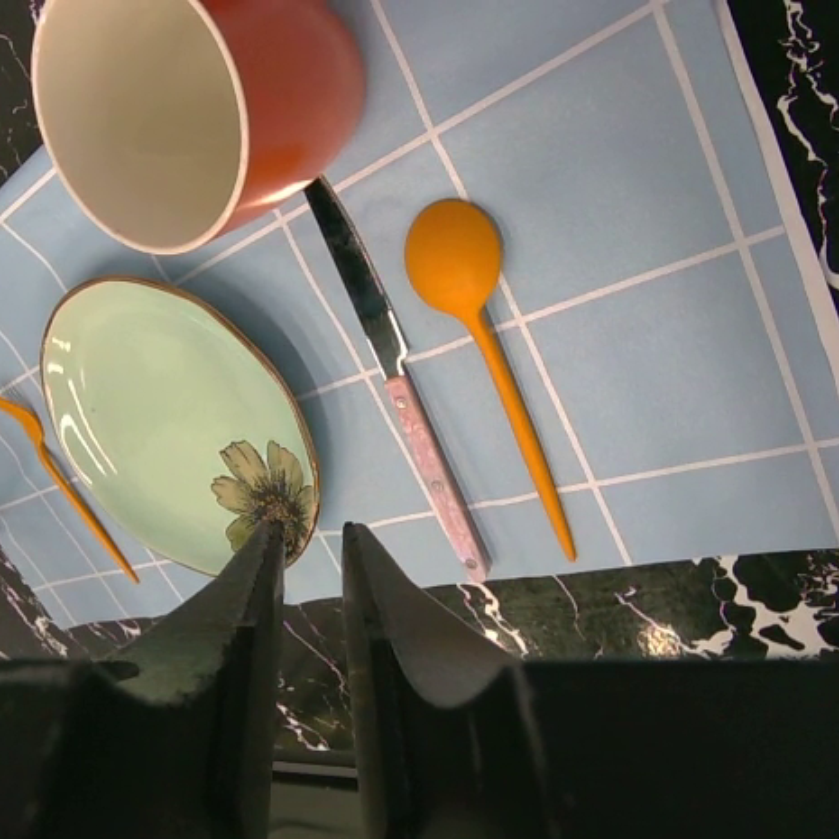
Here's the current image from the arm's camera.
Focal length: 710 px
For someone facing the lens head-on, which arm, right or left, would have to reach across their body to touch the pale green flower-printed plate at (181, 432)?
left
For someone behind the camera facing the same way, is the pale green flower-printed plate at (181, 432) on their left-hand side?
yes
